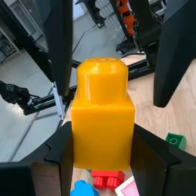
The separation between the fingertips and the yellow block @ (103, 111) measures 0.027 metres.
